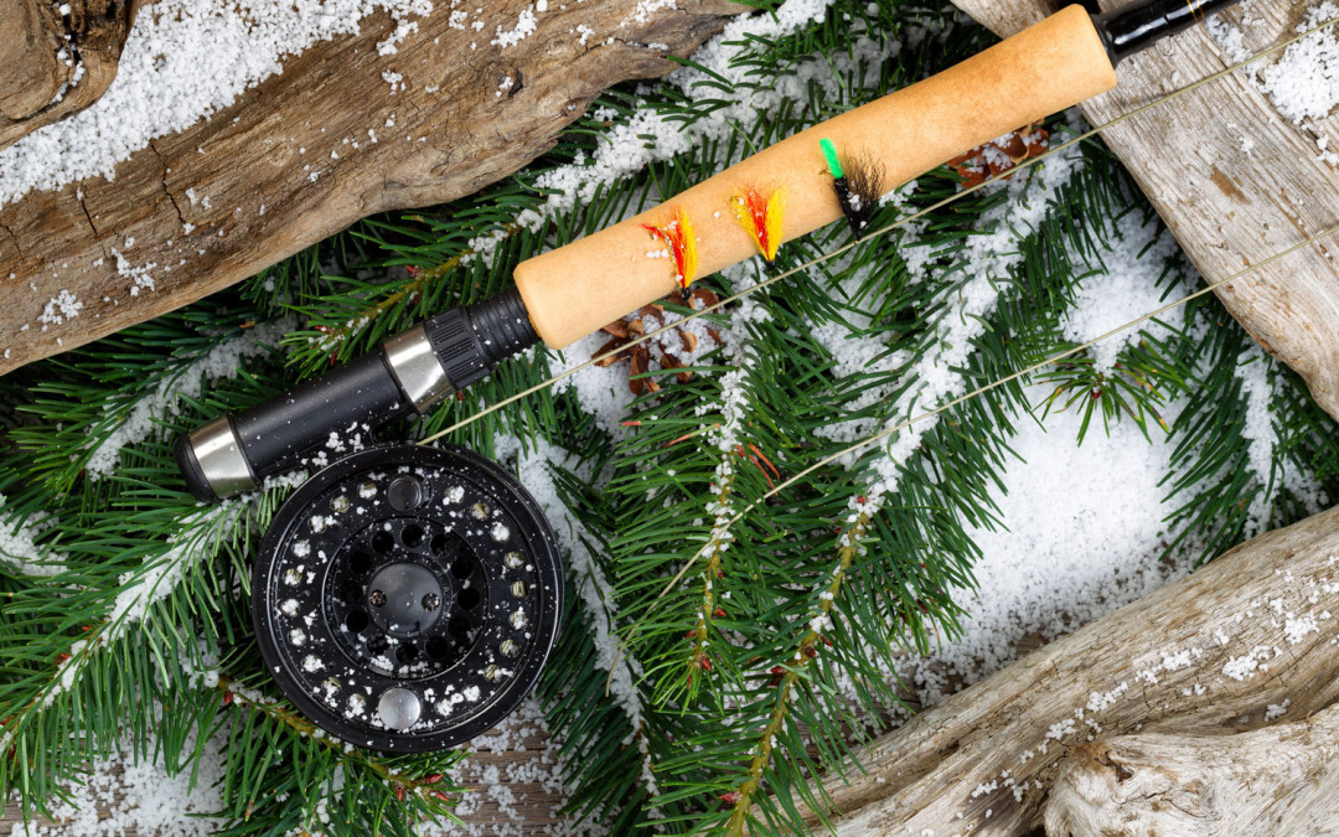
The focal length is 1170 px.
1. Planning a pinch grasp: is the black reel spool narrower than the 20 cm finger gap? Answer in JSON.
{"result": true}
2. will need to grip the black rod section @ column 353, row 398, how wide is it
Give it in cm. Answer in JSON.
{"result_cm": 2.0}
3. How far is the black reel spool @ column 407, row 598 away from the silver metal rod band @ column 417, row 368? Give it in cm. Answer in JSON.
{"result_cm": 7.0}
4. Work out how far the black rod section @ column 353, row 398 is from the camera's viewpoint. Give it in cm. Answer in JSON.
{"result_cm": 32.5}
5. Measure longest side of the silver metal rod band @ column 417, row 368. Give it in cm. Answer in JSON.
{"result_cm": 2.1}
